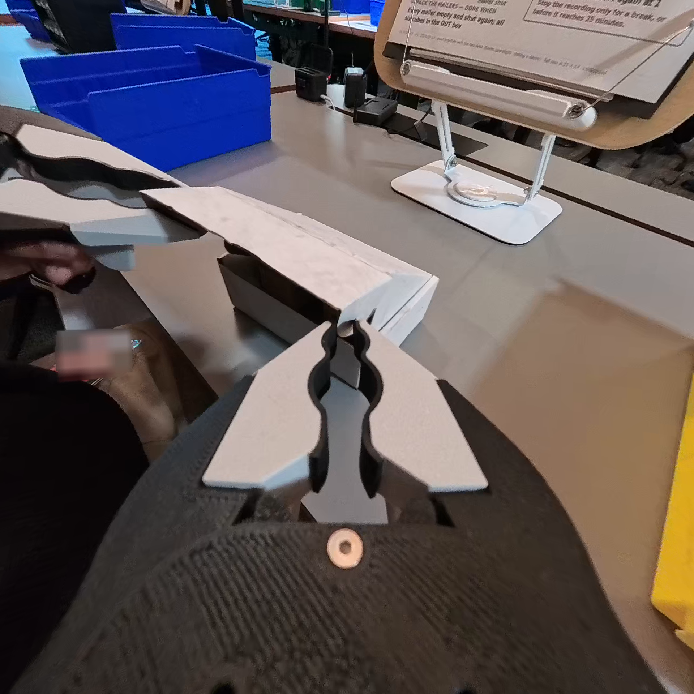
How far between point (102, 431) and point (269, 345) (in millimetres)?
146

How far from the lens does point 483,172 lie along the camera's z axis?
0.512 metres

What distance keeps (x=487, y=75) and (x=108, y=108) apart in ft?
1.429

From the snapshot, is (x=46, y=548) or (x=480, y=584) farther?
(x=46, y=548)

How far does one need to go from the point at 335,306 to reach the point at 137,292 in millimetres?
261

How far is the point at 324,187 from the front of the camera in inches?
17.66

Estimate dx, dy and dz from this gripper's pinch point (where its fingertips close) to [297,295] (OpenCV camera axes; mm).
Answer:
(-40, -27, 81)

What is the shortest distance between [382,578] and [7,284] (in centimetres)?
149.5

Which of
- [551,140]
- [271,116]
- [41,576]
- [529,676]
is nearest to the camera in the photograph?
[529,676]

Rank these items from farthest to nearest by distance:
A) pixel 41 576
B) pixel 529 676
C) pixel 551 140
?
pixel 551 140, pixel 41 576, pixel 529 676

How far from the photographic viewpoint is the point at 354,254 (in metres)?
0.166

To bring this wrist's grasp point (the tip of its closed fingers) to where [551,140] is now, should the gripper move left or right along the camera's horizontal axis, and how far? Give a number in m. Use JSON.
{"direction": "right", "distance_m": 0.228}

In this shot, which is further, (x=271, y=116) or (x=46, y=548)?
(x=271, y=116)

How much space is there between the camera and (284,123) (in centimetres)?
61.1

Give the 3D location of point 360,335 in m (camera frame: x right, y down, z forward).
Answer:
(0.006, -0.005, 0.122)

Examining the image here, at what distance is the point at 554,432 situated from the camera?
0.730 ft

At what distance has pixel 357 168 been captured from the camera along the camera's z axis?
494 millimetres

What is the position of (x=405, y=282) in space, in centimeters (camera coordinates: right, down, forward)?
(3.7, -4.2, 18.8)

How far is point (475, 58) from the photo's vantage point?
11.74 inches

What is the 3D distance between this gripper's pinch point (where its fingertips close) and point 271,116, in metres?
0.705

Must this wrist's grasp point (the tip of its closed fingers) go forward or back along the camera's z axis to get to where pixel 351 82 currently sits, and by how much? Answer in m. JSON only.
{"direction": "forward", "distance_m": 0.513}

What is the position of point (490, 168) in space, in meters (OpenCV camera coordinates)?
(0.261, -0.325, 0.529)

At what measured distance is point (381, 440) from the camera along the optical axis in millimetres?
74

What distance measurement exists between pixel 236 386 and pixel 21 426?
0.678 feet

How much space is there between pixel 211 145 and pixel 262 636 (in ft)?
1.987

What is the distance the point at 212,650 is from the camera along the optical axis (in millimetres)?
40
